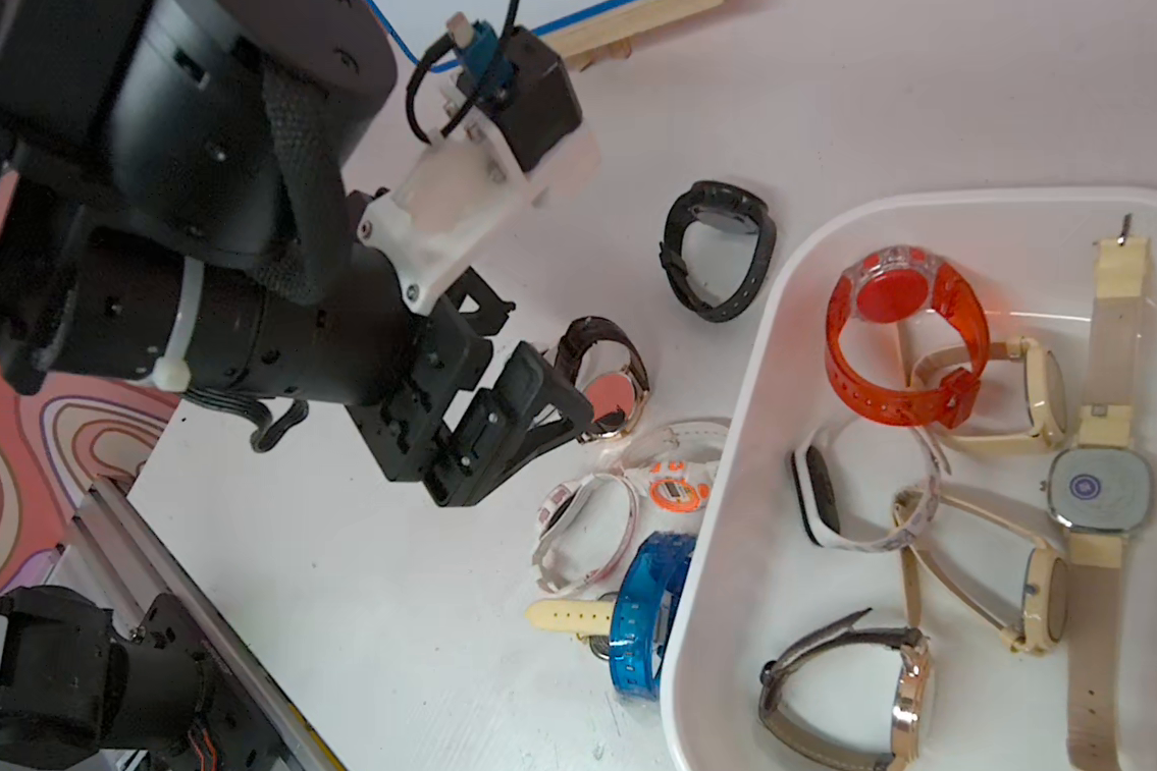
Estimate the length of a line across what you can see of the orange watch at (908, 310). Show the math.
True span ≈ 7.6 cm
Edges: (903, 426), (911, 247)
Span in the image = √((911 − 903)² + (426 − 247)²) = 179 px
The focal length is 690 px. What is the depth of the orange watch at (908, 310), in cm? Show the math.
Distance = focal length × true span / span in the image = 690 × 7.6 / 179 = 29.3 cm
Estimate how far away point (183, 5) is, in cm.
14.4
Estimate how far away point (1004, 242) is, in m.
0.282
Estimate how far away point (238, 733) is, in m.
0.451
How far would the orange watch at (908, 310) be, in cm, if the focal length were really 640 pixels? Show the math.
Distance = focal length × true span / span in the image = 640 × 7.6 / 179 = 27.2 cm
